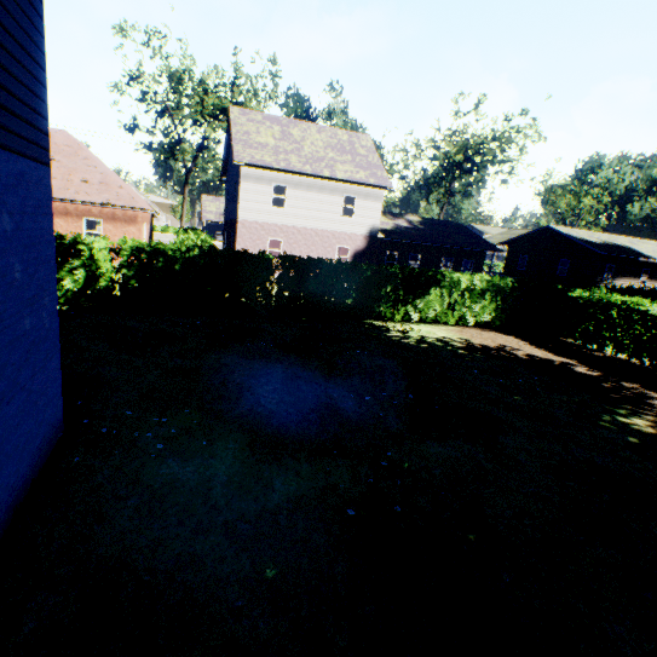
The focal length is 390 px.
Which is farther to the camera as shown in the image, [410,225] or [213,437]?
[410,225]

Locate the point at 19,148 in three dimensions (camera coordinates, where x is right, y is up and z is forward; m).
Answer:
(-3.01, 1.76, 3.66)

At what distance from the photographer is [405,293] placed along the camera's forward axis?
51.4ft

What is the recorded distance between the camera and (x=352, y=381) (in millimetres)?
8749

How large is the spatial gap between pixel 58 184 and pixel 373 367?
74.2 feet

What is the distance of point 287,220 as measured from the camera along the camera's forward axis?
86.0 feet

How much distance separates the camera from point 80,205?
71.9 feet

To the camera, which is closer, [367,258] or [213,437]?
[213,437]

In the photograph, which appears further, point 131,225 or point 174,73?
point 174,73

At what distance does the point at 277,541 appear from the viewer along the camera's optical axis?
396cm

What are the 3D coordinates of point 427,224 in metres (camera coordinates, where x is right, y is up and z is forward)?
(8.36, 8.85, 33.38)

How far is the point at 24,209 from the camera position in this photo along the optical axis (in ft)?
12.5

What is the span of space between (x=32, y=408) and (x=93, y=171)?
81.0 ft

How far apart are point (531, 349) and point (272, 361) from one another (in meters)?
10.00

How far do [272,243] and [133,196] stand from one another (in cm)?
1429

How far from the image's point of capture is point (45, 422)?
4.60 metres

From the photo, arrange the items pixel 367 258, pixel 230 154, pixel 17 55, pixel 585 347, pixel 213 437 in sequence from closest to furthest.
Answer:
pixel 17 55 < pixel 213 437 < pixel 585 347 < pixel 367 258 < pixel 230 154

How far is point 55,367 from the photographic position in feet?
16.1

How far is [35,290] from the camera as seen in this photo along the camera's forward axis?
4.17 meters

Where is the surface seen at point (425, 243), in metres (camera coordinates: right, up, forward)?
(7.06, 6.23, 28.87)

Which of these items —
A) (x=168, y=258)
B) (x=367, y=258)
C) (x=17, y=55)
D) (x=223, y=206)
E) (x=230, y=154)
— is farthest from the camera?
(x=223, y=206)

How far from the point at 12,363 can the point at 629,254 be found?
45.4 metres

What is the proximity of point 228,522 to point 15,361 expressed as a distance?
2699 millimetres
